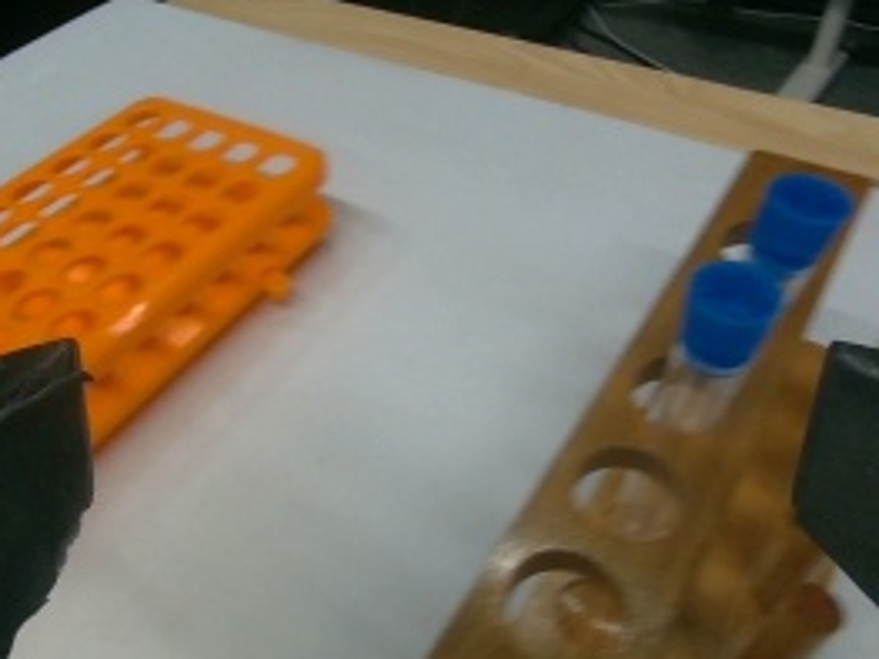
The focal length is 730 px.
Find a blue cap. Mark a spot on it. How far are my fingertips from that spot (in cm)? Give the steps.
Where the fingertips would meet: pixel (423, 369), depth ≈ 11.2 cm
Blue cap: pixel (733, 292), depth ≈ 13.5 cm
Forward = object depth - fingertip depth = 13.5 - 11.2 = 2.3 cm
Right of the fingertips ≈ 5.9 cm
Down from the fingertips ≈ -1.3 cm
Distance = √(forward² + right² + down²) = √(2.3² + 5.9² + (-1.3)²) = 6.5 cm
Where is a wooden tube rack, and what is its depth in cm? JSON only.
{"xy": [636, 620], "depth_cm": 13.4}
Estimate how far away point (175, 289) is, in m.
0.273
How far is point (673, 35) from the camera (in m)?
1.717
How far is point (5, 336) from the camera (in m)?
0.265
